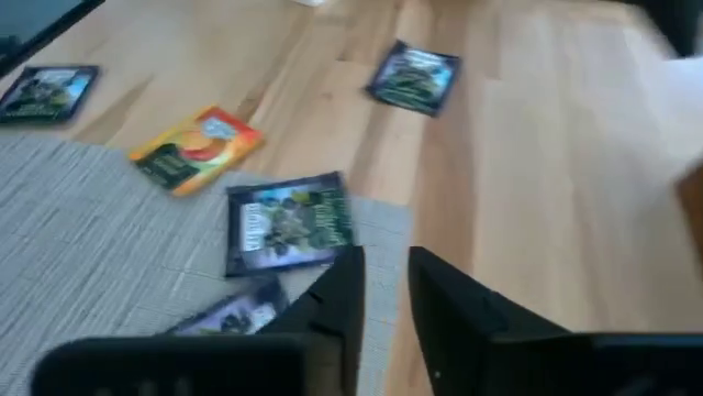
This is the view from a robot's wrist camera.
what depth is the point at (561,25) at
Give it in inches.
roughly 14.0 in

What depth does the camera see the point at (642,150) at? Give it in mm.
roughly 261 mm

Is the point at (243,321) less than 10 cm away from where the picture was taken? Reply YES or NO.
NO

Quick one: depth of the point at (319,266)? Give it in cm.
roughly 20.5 cm

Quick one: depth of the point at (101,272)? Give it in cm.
roughly 20.2 cm

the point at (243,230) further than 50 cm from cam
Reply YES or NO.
NO

